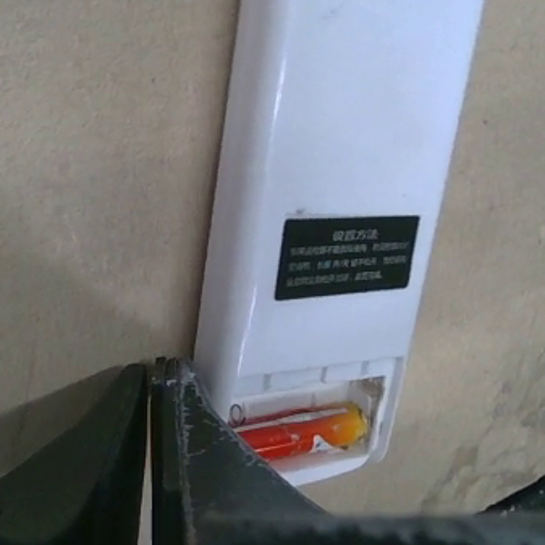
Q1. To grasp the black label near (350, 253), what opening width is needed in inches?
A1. 0.6

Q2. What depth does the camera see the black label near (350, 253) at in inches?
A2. 5.8

